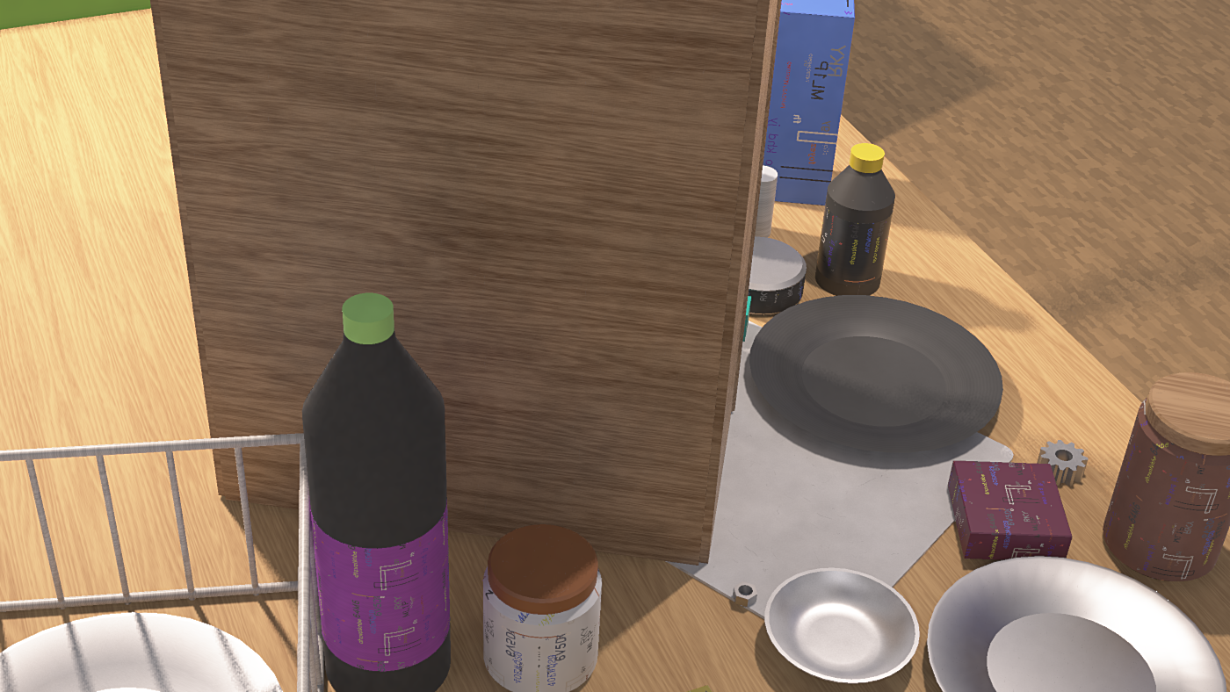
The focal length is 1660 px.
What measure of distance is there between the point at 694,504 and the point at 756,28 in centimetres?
38.6

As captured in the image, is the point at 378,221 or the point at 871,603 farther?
the point at 871,603

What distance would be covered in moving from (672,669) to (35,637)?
17.44 inches

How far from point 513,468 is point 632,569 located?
0.398 ft

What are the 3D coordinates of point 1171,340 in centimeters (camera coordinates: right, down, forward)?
(97.2, -1.0, 290.8)

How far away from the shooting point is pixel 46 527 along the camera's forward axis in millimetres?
1154

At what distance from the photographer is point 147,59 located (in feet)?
6.084

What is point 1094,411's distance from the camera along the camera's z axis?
1.434m

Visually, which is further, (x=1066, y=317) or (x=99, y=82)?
(x=1066, y=317)

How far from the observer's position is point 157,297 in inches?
59.27

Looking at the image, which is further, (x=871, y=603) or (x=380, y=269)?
(x=871, y=603)

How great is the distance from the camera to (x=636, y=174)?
1061 mm

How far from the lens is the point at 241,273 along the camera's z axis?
3.803ft

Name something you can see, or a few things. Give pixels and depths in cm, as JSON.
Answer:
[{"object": "nut", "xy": [746, 589], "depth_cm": 123.9}, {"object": "gear", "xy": [1064, 462], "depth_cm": 135.3}]

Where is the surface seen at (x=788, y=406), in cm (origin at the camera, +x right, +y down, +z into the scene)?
(14.6, 5.0, 139.6)

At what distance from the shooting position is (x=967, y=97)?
3.572m

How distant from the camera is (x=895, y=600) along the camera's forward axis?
1217 millimetres

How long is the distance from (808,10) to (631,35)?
0.591 meters
